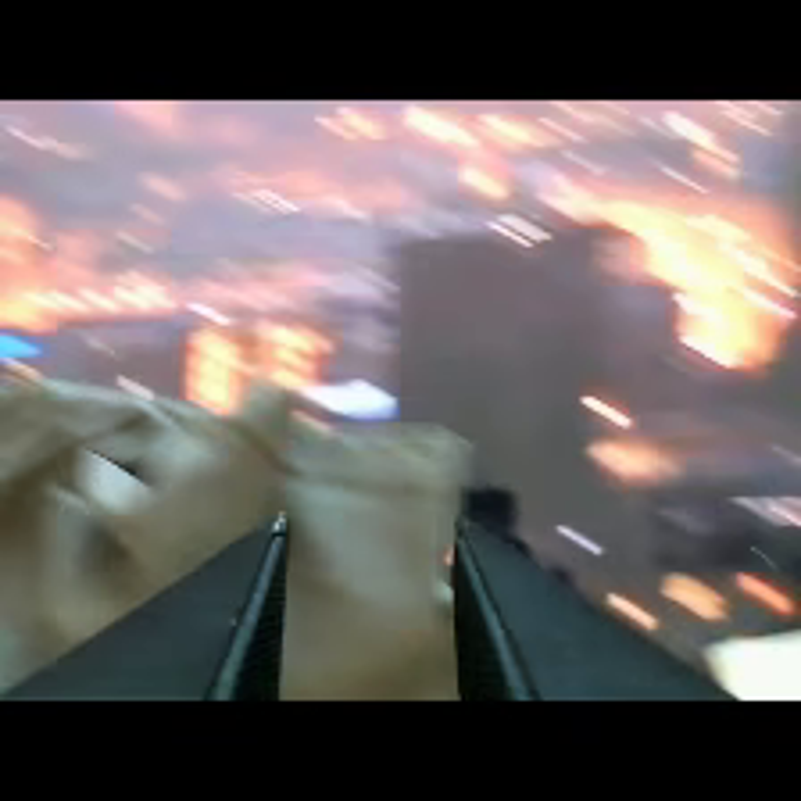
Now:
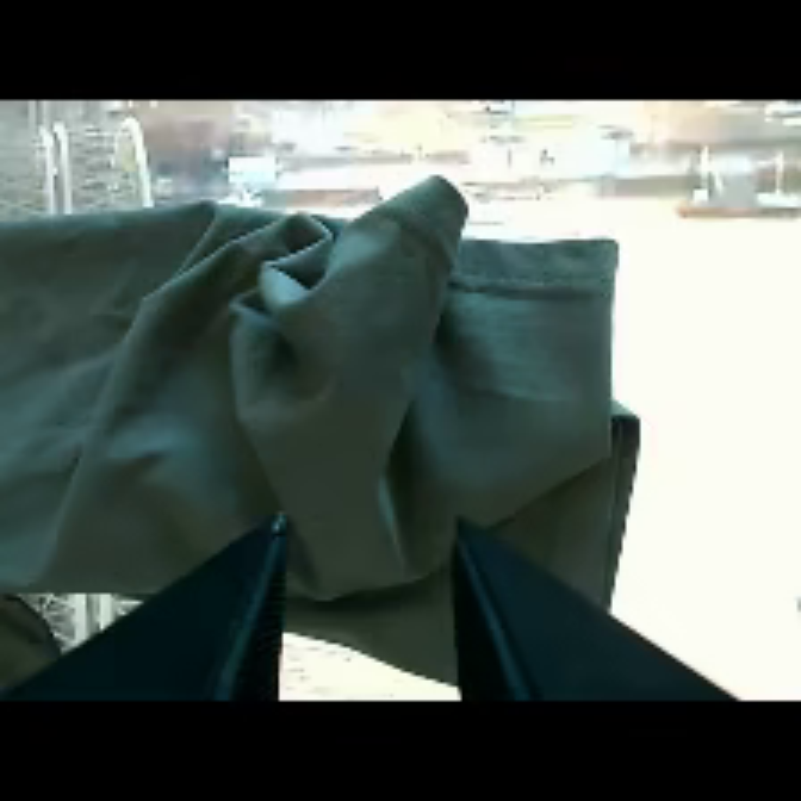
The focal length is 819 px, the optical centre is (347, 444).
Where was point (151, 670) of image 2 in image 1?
on the gripper
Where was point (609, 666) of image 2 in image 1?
on the gripper
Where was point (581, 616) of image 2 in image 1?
on the gripper
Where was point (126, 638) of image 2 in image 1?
on the gripper
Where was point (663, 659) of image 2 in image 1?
on the gripper
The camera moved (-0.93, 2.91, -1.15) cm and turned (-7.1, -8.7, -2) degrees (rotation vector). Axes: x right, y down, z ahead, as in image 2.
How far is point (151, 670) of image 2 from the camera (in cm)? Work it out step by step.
Match in image 1: it moves with the camera, so can't triangulate
Depth by eye ~ 13.0 cm
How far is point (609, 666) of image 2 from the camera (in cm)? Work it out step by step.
Match in image 1: it moves with the camera, so can't triangulate
Depth by eye ~ 13.1 cm
